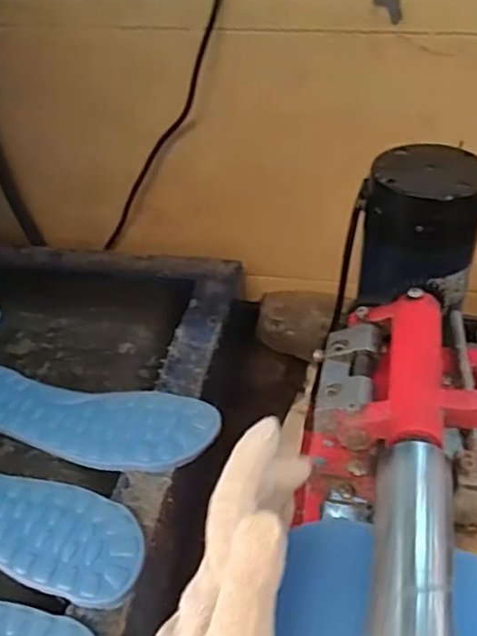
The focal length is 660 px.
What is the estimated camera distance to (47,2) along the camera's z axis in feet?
2.08

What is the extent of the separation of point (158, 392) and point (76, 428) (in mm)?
76

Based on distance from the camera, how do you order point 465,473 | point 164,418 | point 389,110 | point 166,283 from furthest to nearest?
point 166,283, point 389,110, point 164,418, point 465,473

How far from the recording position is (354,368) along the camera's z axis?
434 millimetres

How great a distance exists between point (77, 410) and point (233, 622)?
0.35 metres

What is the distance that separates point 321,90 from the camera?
638 mm

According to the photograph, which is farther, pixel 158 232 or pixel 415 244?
pixel 158 232

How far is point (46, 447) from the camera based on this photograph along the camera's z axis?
0.55m

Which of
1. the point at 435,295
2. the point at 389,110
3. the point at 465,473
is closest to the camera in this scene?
the point at 465,473

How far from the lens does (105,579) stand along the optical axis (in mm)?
440

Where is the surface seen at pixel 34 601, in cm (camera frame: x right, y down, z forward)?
(-14.6, 20.4, 45.7)

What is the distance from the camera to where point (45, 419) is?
570 mm

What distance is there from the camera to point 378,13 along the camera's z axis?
57.3cm

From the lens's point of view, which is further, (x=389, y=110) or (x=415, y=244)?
(x=389, y=110)

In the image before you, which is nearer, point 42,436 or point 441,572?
point 441,572

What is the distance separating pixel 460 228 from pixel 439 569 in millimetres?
280

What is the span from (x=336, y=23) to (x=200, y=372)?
0.33 m

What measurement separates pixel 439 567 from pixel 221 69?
0.50m

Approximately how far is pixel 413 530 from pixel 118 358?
1.299 feet

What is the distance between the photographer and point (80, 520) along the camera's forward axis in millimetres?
478

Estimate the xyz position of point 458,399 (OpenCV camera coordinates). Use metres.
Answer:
(0.128, 0.048, 0.375)

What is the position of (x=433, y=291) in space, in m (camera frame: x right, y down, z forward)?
(0.136, -0.017, 0.457)

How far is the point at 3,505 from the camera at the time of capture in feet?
1.65
